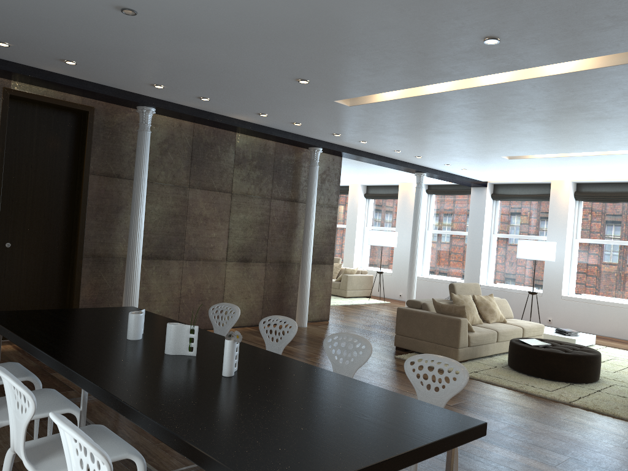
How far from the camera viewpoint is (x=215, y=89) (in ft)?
19.6

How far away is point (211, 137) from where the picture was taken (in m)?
7.70

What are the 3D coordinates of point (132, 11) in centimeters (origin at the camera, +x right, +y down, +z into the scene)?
(-131, -161, 393)

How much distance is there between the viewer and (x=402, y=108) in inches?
242

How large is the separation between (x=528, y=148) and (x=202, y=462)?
286 inches

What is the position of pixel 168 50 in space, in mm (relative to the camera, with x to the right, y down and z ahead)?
(-1270, -1619, 4762)

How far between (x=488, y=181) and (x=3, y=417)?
1100 centimetres

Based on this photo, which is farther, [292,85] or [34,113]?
[34,113]

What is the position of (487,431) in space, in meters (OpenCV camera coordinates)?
(1.42, 1.60, 4.45)

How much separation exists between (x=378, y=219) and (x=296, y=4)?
1165cm

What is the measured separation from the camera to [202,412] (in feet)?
7.25

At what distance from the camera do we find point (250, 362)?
312 centimetres

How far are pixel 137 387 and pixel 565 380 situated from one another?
17.7ft

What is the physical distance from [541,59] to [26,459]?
425 cm

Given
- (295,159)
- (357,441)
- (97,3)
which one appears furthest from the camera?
(295,159)

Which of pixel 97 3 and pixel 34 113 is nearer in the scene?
pixel 97 3

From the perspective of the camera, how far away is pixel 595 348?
887 cm

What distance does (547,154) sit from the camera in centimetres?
824

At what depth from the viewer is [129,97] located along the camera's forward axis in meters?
6.39

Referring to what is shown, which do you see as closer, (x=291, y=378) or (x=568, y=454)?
(x=291, y=378)

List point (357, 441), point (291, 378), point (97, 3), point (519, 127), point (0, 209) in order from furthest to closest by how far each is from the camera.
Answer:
point (519, 127) > point (0, 209) > point (97, 3) > point (291, 378) > point (357, 441)

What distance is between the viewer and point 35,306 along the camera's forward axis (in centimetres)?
643

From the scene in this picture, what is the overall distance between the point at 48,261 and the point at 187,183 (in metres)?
2.02
